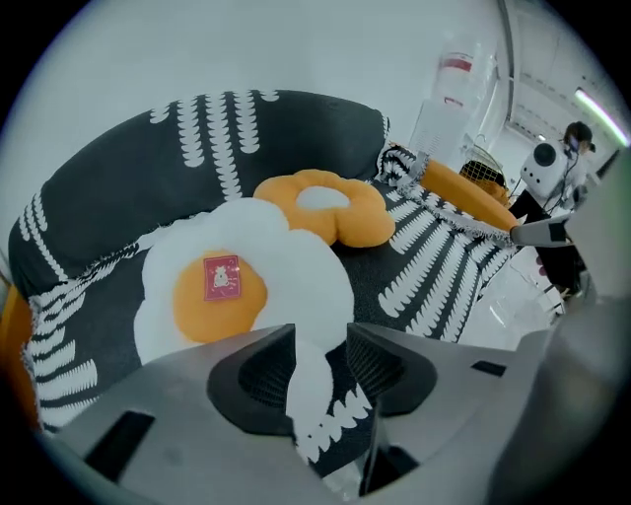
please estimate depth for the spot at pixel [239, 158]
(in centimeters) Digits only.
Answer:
29.4
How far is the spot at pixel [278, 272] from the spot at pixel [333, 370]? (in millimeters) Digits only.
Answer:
126
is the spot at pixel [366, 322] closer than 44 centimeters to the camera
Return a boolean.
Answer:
true
